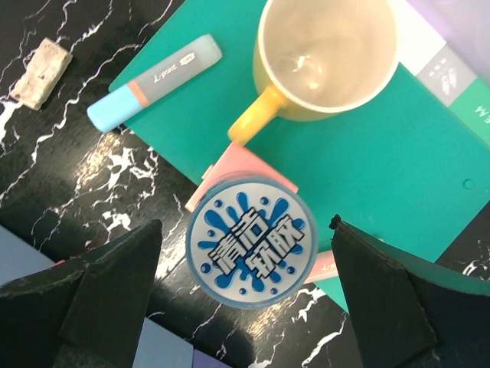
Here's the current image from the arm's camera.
**Question:** Robot, how far forward along the gripper's pointing direction is the beige eraser from your fingertips? No need to be exact.
**Answer:** ~14 centimetres

**Question:** Which way should the end effector shift to line up with the yellow cup, left or right?
**Answer:** right

**Question:** How much left-right adjustment before the fingers are lined up with the teal marker? No need to be exact.
**Answer:** left 7 centimetres

**Question:** The gripper tips — how far from the pink cube? No need to be exact.
**Answer:** ~7 centimetres

**Question:** how far left or right do the fingers have to go to be in line with the beige eraser
No need to be exact.
**Answer:** left 16 centimetres

**Question:** How far is the fingertip position from the round blue-white tin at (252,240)? No need to be exact.
**Answer:** ~1 centimetre

